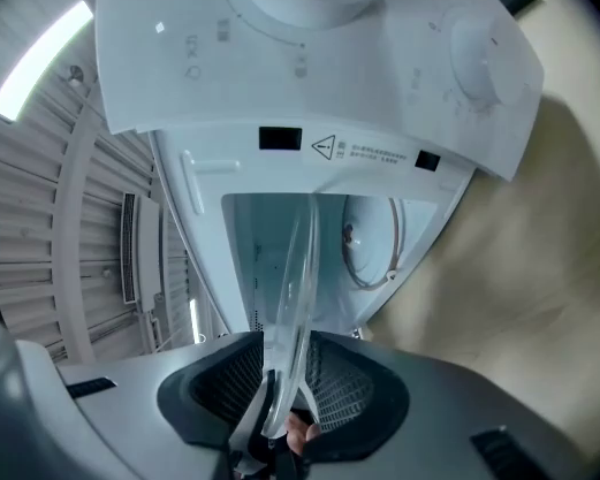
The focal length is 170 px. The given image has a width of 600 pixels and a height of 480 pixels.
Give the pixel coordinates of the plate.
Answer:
(296, 290)

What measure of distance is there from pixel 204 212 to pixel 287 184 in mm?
56

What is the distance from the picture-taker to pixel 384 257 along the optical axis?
0.742 ft

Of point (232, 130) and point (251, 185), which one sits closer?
point (232, 130)

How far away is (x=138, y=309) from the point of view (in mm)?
1795

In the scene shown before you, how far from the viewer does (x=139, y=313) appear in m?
1.83

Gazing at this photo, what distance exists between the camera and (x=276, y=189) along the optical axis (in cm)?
10.3

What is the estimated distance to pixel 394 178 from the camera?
0.364ft

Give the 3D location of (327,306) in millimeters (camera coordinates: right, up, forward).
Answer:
(62, -144, 362)

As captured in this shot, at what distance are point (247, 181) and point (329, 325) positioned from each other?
32.0 cm

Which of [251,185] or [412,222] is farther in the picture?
[412,222]

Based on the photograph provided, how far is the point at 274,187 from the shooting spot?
0.333 feet

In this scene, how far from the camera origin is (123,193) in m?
1.55

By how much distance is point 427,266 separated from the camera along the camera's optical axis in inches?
7.96

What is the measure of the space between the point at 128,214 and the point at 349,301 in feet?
8.69

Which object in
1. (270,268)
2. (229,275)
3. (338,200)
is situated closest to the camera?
(229,275)

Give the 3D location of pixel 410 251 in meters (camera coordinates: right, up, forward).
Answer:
(0.124, -0.012, 0.180)

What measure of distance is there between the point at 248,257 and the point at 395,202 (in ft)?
0.96
